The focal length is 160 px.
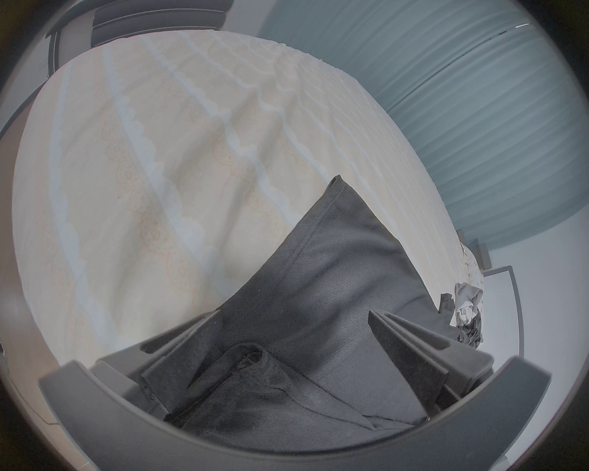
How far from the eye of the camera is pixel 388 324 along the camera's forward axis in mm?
72

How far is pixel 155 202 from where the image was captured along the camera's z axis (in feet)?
0.27

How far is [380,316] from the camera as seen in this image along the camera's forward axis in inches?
3.19

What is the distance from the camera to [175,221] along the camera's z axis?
0.09 m

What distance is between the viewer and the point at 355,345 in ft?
0.42

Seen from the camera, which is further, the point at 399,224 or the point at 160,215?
the point at 399,224

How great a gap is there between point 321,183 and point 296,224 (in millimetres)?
67

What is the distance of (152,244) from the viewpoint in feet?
0.26

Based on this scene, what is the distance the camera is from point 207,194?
0.10 m

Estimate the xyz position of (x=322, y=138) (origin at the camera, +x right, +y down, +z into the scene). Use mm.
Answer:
(42, -141, 208)

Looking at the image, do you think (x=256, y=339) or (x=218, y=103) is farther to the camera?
(x=218, y=103)

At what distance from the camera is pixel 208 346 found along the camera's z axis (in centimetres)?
7.1

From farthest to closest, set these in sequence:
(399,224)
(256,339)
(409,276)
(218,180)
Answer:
1. (399,224)
2. (409,276)
3. (218,180)
4. (256,339)

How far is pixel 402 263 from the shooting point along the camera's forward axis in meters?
0.21

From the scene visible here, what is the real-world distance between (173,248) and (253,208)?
65mm

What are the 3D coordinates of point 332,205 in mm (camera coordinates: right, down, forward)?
(41, -32, 164)

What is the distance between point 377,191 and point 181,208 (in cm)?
27.4

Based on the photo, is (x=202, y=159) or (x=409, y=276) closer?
(x=202, y=159)

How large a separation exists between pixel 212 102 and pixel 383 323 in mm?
241

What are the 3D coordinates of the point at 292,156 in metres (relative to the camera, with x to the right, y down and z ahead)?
(-0.001, -0.086, 0.164)

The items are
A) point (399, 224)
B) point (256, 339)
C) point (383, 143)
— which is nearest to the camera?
point (256, 339)

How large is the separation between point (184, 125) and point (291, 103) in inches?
6.54

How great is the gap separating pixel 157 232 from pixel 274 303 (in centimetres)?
9.0
